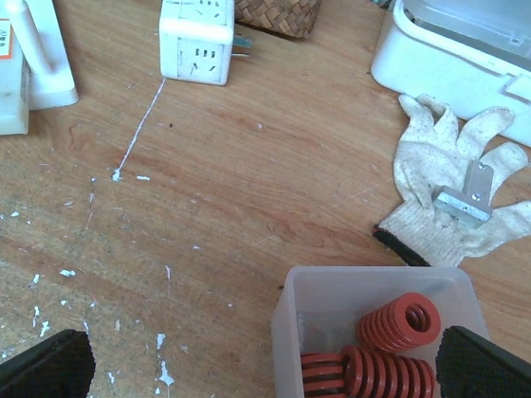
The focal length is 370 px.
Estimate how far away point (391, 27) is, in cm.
33.7
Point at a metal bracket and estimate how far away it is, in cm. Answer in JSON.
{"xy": [467, 206], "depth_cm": 29.9}
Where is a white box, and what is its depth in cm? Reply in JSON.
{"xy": [417, 62], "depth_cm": 33.9}
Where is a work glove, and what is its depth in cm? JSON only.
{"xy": [433, 154], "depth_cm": 34.0}
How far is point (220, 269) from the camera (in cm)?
25.6
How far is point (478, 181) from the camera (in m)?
0.33
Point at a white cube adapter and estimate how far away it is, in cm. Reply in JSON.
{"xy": [195, 21], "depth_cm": 28.2}
